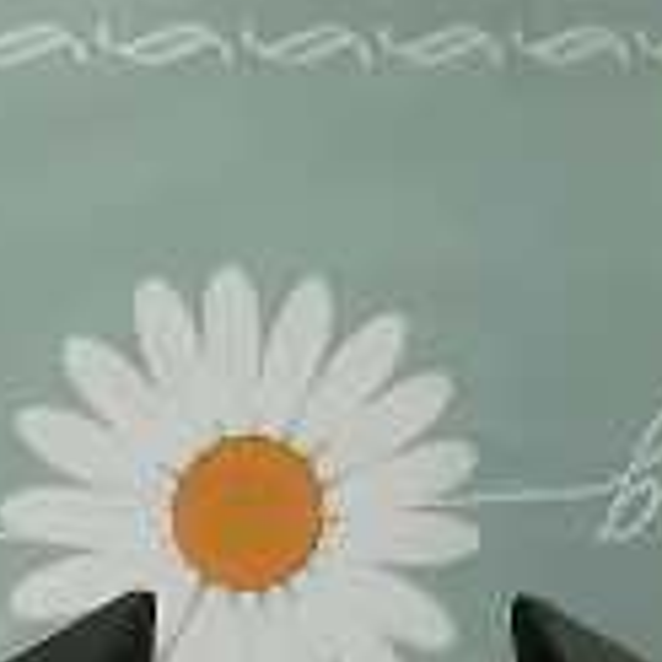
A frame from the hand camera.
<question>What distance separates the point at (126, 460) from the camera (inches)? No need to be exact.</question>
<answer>That's 12 in.</answer>
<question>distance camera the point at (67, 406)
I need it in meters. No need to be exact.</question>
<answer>0.31 m from the camera.</answer>
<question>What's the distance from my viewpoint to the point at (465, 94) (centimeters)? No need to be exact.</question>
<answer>The camera is 33 cm from the point at (465, 94).</answer>
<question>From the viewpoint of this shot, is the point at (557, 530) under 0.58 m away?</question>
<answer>yes</answer>
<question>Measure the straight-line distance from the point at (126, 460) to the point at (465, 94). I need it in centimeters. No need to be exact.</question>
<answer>Best guess: 12 cm.</answer>
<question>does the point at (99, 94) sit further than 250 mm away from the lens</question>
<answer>yes</answer>
